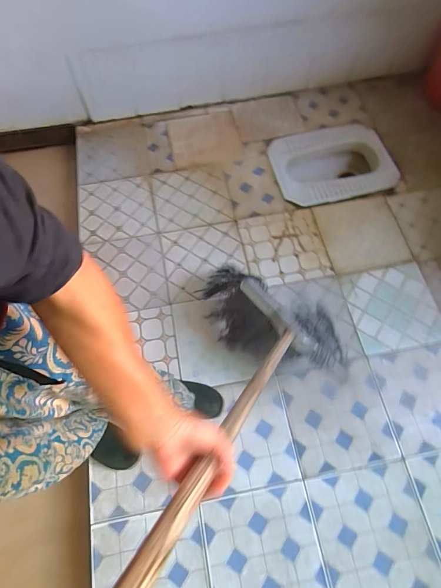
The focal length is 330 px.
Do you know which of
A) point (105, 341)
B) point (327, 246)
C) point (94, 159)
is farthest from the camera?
point (94, 159)

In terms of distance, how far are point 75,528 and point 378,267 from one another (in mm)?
1292

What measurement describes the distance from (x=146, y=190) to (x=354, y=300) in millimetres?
927

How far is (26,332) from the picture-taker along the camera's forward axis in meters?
0.407

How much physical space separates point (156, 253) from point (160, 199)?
25.9 centimetres

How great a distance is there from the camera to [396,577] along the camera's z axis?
0.851m

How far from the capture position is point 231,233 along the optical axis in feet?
4.196

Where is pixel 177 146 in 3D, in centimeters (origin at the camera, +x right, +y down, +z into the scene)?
(-19.4, -66.1, 149.9)

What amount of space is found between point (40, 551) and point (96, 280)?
1098 millimetres

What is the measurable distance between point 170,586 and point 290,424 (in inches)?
20.14

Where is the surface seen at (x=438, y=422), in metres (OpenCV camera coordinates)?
(0.647, 0.380, 0.990)

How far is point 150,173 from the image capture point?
4.875ft

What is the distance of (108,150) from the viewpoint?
1.556 metres

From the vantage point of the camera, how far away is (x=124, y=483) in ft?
3.130

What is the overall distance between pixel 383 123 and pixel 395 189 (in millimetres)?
440

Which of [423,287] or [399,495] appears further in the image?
[423,287]

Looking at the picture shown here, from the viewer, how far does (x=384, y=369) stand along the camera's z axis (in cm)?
106.9

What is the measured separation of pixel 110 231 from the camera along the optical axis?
129.4 centimetres

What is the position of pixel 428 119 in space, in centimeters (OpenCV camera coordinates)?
(93.1, -78.4, 149.8)

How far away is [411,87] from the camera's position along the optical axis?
149.0 cm

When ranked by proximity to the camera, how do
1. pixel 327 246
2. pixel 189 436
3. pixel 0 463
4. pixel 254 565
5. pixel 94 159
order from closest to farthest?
pixel 189 436 < pixel 0 463 < pixel 254 565 < pixel 327 246 < pixel 94 159

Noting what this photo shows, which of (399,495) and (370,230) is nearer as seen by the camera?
(399,495)

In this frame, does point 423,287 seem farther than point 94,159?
No
